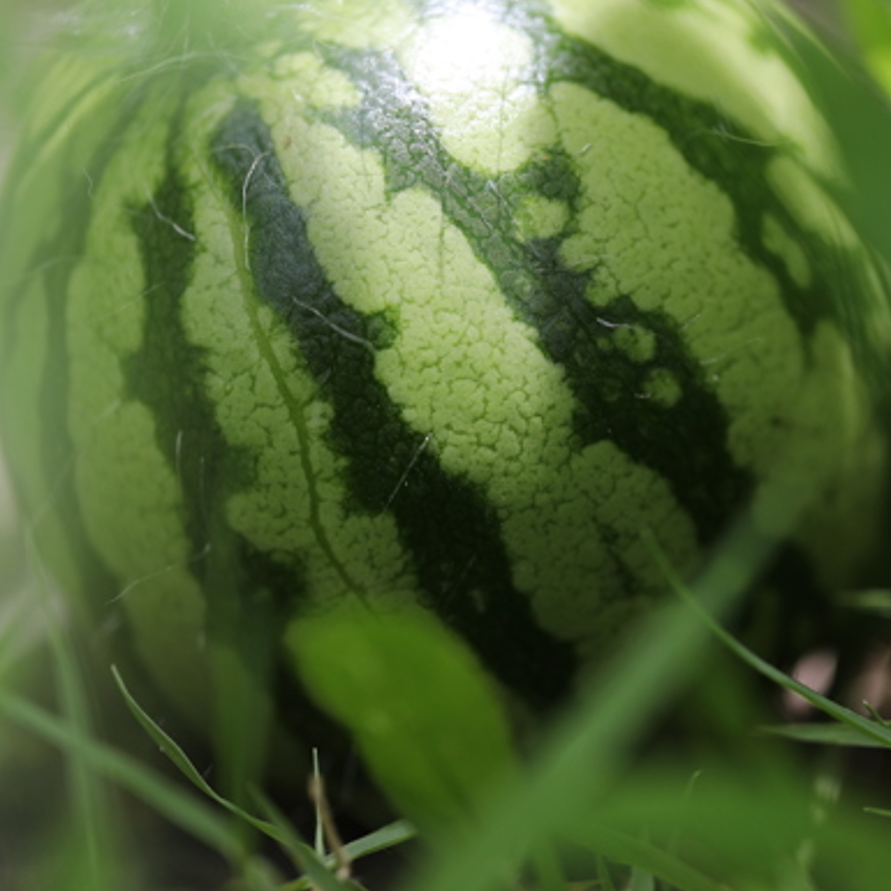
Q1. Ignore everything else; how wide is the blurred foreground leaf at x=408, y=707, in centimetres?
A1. ~1 cm.

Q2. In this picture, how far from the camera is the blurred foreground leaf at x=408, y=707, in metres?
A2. ~0.16 m.

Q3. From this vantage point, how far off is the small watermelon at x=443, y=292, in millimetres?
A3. ~185 mm.

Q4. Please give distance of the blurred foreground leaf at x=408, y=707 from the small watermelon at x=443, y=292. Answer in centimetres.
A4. ~4 cm.

